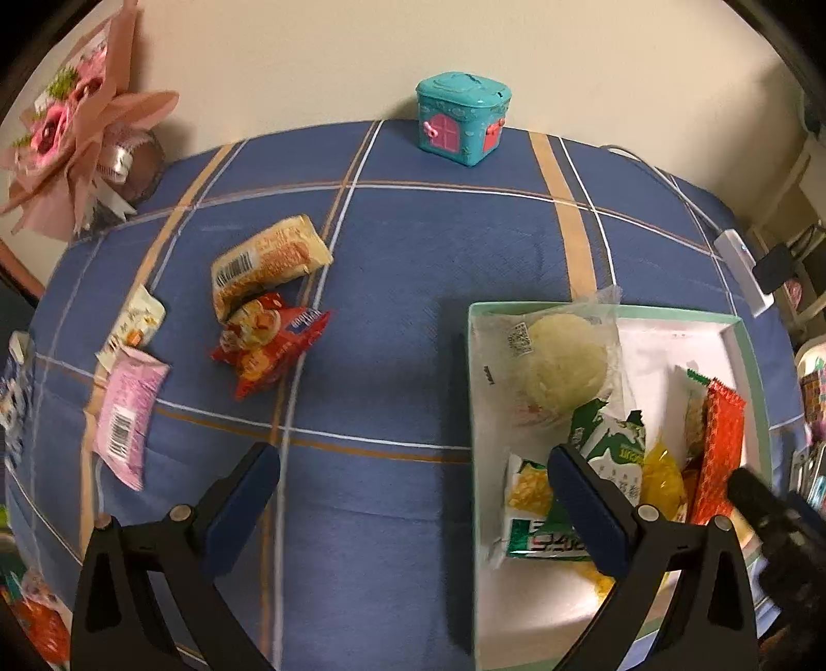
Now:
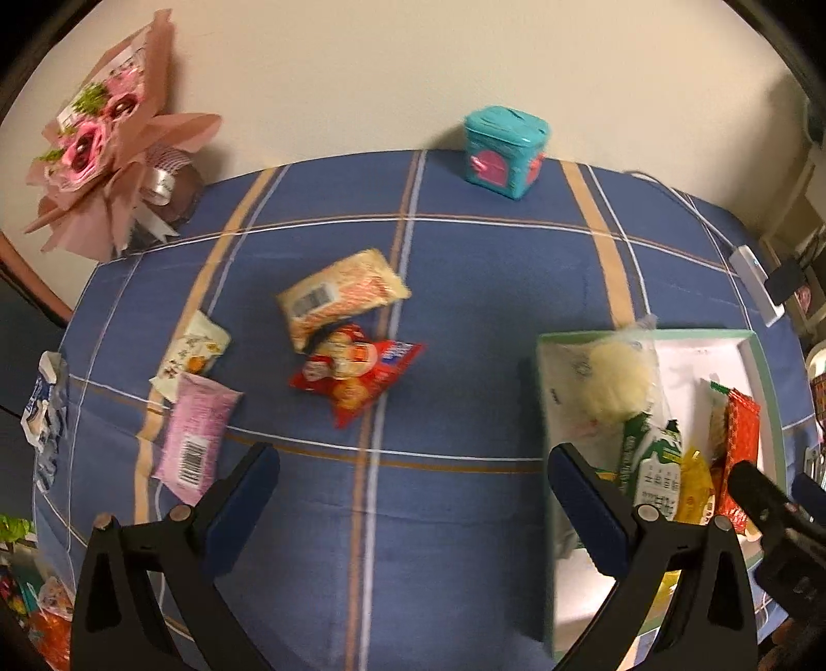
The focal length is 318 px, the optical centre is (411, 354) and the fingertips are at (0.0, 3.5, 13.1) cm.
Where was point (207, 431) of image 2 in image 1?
[134, 403]
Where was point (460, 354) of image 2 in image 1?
[385, 325]
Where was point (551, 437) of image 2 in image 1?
[478, 423]
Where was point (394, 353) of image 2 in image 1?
[303, 321]
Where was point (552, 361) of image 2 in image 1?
[486, 333]
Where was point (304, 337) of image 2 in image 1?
[224, 307]
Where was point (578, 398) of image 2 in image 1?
[515, 378]
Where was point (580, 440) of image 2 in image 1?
[516, 429]
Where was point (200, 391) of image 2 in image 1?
[131, 363]
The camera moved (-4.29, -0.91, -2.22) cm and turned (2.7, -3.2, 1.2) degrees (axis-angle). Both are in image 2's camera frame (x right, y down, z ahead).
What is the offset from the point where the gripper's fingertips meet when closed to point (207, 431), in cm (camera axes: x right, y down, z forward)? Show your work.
Same point in image 1: (134, 403)
Lens distortion: too large to triangulate
Depth by eye ≈ 20.0 cm
Right of the camera ≈ -15.5 cm
Down from the camera ≈ 5.8 cm
From the fingertips = (right, down, depth) - fingertips = (-15.5, 5.8, 20.0) - (0.0, 3.5, 13.1) = (-15.5, 2.3, 6.9) cm
Would the fingertips close on that exact spot? no
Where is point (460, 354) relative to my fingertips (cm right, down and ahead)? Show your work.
Same point in image 1: (385, 325)
Lens distortion: small
Corrected for the turn = (385, 325) rotated by (-2.7, 3.2, -1.2) degrees = (402, 340)
Shift in x = 402 - 460 = -58 px
Pixels from centre = 402 - 411 = -9 px
Depth = (focal length × move right - pixels from centre × move ahead) / shift = (318 × (-4.29) - (-9) × (-2.22)) / (-58) = (-1364.22 - 19.98) / (-58) = -1384.2 / (-58) = 23.9 cm
Right of the camera = (x - centre x) × depth / focal length = (460 - 411) × 23.9 / 318 = 3.7 cm
Down from the camera = (y - centre y) × depth / focal length = (354 - 354) × 23.9 / 318 = 0.0 cm
From the fingertips = (right, down, depth) - fingertips = (3.7, 0.0, 23.9) - (0.0, 3.5, 13.1) = (3.7, -3.5, 10.8) cm
Would the fingertips close on that exact spot? no
